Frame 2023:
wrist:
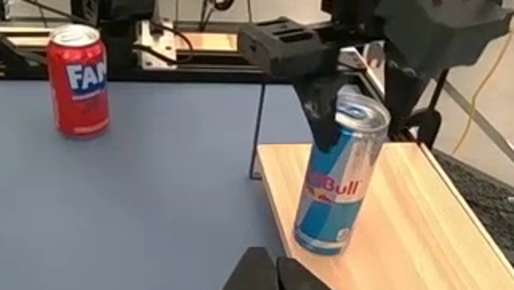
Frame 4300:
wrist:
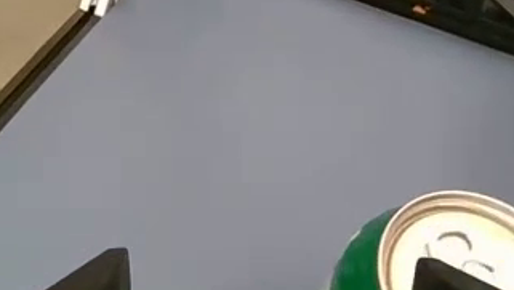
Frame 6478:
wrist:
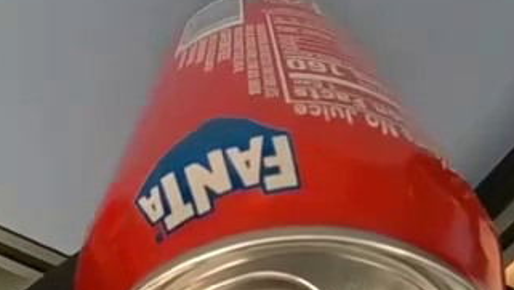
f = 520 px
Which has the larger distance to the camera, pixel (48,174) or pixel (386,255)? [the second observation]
pixel (48,174)
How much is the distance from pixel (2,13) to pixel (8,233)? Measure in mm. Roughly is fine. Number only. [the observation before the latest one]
1424
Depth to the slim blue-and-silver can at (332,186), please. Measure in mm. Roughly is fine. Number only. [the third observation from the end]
419
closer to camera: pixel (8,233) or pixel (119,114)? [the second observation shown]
pixel (8,233)
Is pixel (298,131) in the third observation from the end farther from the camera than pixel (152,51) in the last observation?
yes
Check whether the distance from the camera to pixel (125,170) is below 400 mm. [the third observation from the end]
no
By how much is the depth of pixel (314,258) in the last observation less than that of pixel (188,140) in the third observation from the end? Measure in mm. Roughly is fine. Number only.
602
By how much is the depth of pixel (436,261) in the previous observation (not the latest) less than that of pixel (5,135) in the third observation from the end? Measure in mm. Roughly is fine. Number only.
517
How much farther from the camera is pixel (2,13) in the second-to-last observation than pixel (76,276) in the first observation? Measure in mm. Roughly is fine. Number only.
1011
